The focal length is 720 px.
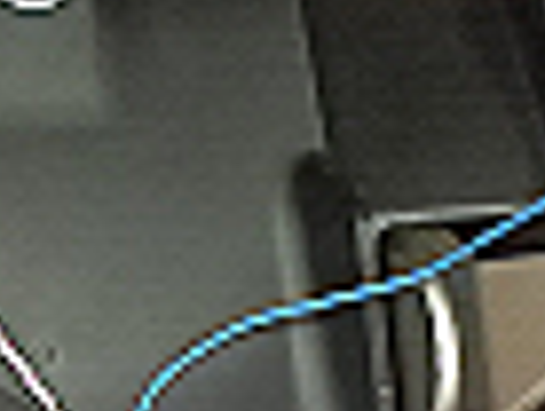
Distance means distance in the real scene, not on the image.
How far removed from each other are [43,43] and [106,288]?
0.155m

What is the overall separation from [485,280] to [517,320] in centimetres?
2.3

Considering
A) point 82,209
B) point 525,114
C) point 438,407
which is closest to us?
point 438,407

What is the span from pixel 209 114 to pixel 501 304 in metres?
0.207

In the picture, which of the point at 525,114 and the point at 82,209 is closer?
the point at 82,209

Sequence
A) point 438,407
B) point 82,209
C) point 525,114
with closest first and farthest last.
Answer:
point 438,407 < point 82,209 < point 525,114

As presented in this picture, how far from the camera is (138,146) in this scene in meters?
0.427

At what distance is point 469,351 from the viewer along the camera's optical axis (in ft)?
1.143

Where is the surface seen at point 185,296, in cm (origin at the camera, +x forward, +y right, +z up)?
(40.2, -4.9, -5.2)

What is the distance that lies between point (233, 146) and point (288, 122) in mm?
40

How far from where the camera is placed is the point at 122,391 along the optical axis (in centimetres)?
38.1

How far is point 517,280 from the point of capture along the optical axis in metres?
0.330

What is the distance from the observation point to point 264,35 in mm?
467

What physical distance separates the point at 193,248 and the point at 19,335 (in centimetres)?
10.6

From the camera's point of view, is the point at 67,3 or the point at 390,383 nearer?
the point at 390,383

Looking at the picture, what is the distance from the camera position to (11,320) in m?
0.383

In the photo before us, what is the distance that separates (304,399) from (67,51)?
0.249 m

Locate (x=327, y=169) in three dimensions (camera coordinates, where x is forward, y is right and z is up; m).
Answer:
(0.441, 0.033, 0.022)

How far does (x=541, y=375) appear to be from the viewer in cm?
31.9

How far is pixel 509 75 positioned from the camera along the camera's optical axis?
54.9 cm

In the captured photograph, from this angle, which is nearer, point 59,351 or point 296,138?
point 59,351

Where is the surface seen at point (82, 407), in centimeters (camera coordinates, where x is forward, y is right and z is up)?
(37.6, -10.1, -10.8)

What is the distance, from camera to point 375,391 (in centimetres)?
37.8
